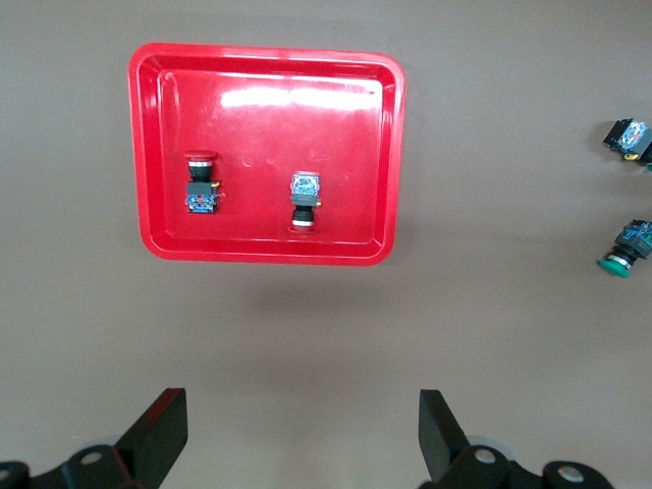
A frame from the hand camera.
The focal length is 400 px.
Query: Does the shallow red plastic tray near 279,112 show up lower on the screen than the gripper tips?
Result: no
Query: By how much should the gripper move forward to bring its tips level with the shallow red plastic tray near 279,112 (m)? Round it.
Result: 0.36 m
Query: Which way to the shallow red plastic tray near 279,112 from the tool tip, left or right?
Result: left
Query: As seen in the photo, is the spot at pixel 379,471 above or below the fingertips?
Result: below
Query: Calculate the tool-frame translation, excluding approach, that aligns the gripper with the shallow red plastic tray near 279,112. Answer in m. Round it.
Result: left by 0.05 m; up by 0.21 m
